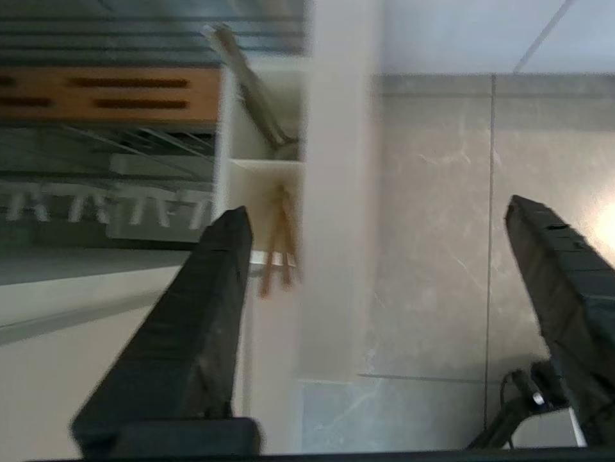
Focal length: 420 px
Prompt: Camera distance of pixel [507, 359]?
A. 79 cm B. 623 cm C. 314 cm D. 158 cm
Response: A. 79 cm

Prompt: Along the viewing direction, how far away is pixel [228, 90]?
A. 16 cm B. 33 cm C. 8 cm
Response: B. 33 cm

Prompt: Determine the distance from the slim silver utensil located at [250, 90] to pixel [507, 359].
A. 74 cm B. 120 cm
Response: A. 74 cm

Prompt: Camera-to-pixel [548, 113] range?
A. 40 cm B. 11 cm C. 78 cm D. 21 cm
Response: C. 78 cm

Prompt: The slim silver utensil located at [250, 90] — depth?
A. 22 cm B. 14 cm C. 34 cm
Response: C. 34 cm

